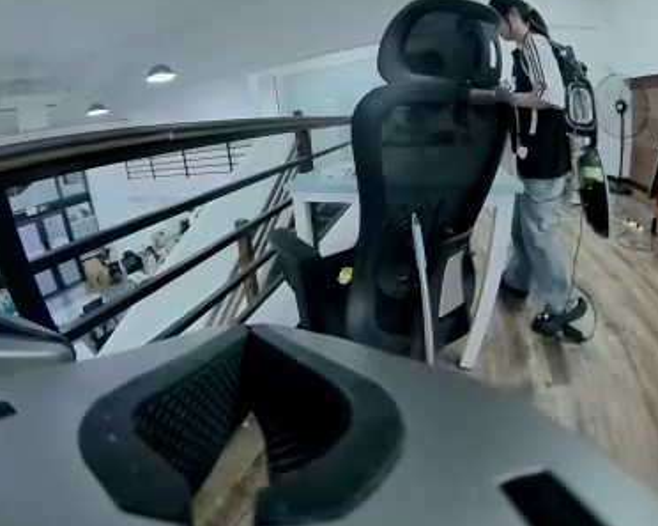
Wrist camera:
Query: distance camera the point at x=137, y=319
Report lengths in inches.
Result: 81.4 inches
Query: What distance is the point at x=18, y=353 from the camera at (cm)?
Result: 7.1 centimetres
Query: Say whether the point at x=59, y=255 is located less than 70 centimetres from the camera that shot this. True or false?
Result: true
